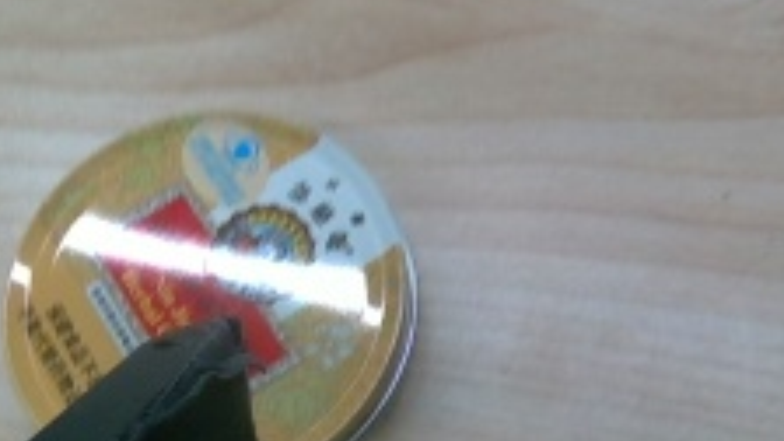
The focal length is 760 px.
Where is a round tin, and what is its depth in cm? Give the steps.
Pixel: (222, 218)
Edge pixels: (29, 228), (409, 352)
Size in the image = sqrt((409 - 29)^2 + (352 - 228)^2) = 400 px
Actual size ≈ 7.1 cm
Distance = focal length * actual size / size in the image = 760 * 7.1 / 400 = 13.5 cm
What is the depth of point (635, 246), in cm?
15.8
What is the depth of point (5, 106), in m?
0.166
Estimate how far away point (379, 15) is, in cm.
17.3
